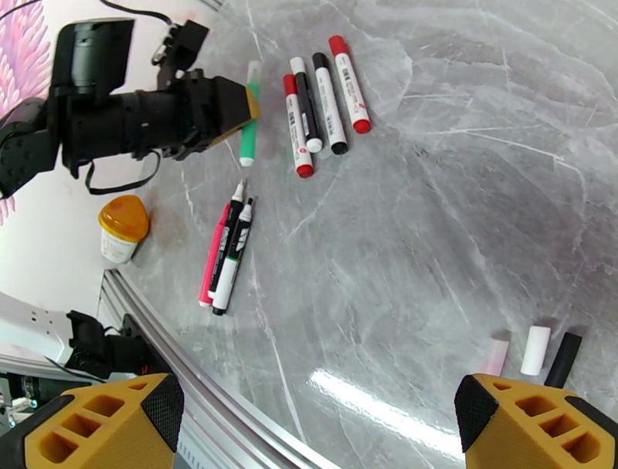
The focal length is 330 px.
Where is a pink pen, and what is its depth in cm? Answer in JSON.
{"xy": [205, 300], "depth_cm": 35.6}
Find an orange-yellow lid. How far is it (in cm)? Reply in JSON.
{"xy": [123, 217], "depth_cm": 48.0}
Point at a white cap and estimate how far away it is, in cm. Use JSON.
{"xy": [539, 334], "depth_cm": 16.1}
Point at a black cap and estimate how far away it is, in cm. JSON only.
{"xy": [320, 62], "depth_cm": 32.8}
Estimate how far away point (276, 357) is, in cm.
29.5
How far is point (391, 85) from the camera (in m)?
0.28
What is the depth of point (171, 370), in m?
0.40
